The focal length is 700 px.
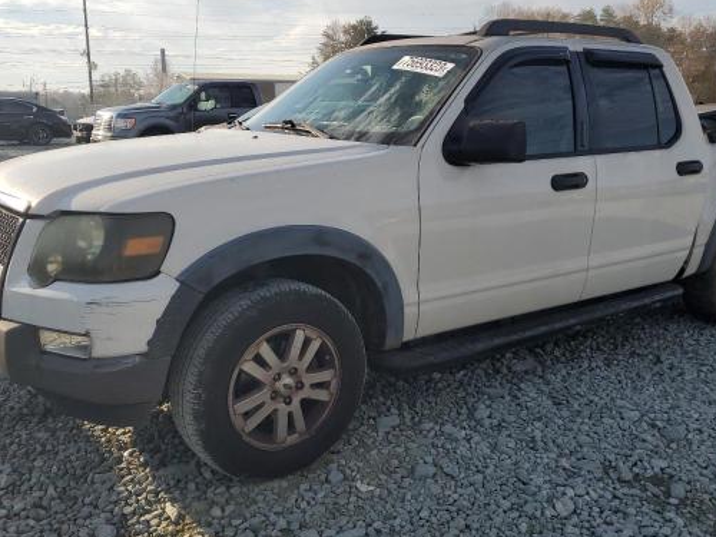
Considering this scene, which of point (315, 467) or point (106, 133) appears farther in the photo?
point (106, 133)

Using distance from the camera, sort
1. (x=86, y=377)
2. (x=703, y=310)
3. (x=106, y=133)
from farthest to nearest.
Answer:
(x=106, y=133)
(x=703, y=310)
(x=86, y=377)

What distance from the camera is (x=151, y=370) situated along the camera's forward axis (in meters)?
2.53

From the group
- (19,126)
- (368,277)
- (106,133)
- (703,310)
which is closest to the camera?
(368,277)

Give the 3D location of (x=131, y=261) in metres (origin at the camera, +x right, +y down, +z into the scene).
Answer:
(-0.80, -0.03, 2.49)

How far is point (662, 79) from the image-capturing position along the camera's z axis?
4.27 meters

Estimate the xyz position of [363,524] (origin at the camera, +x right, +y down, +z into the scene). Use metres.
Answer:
(0.02, 0.96, 2.63)

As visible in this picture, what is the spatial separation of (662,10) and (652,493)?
254 feet

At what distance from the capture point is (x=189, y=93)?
1382 centimetres

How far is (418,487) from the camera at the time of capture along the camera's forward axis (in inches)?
113

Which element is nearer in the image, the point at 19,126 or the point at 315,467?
the point at 315,467

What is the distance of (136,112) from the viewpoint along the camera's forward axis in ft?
44.2

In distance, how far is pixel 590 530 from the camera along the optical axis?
2584 mm

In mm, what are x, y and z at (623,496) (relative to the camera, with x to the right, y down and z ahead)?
(1068, 916, 2810)

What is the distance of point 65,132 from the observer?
2371 cm

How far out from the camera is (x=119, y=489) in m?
2.86

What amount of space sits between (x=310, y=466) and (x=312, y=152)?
4.40 ft

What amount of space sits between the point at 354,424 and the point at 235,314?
1.06m

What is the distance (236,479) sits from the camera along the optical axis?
2.81m

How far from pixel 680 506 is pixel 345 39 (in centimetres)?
5711

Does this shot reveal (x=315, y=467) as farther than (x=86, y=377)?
Yes

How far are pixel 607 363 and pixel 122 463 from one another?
2.78m

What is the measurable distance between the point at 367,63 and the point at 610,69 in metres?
1.40
